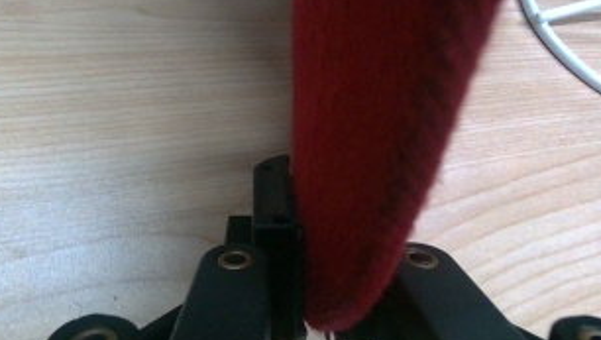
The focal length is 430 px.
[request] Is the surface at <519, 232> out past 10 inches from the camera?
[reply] No
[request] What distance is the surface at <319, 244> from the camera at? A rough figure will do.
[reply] 8 centimeters
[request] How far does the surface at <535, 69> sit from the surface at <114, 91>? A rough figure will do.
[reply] 18 centimeters
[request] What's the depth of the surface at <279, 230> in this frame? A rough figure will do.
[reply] 8 centimeters
